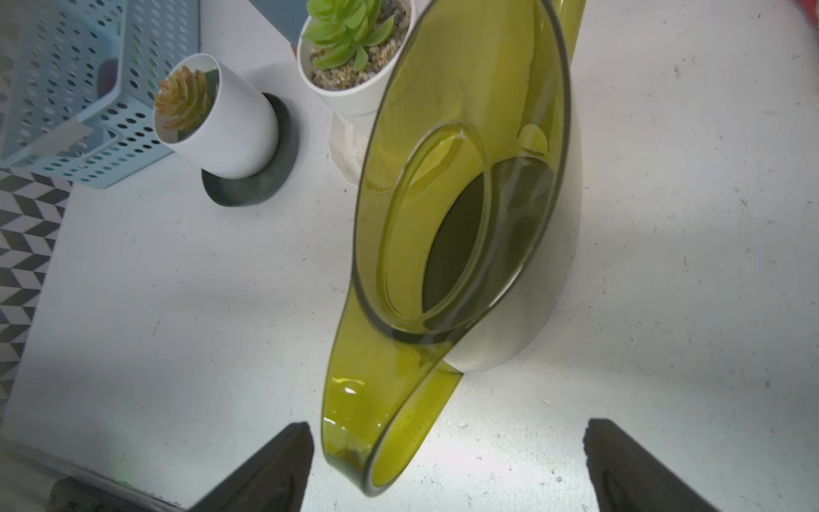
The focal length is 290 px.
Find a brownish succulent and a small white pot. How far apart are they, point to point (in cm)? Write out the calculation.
Brownish succulent: pixel (183, 102), depth ≈ 27.1 cm
Small white pot: pixel (231, 144), depth ≈ 28.7 cm
Gap across the image ≈ 4.7 cm
Depth gap = 28.7 - 27.1 = 1.6 cm
Total distance = sqrt(gap across the image^2 + depth gap^2) = sqrt(4.7^2 + 1.6^2) = 5.0 cm
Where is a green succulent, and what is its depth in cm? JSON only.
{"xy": [342, 30], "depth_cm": 18.7}
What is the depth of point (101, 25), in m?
0.473
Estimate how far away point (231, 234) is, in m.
0.326
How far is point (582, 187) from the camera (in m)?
0.229
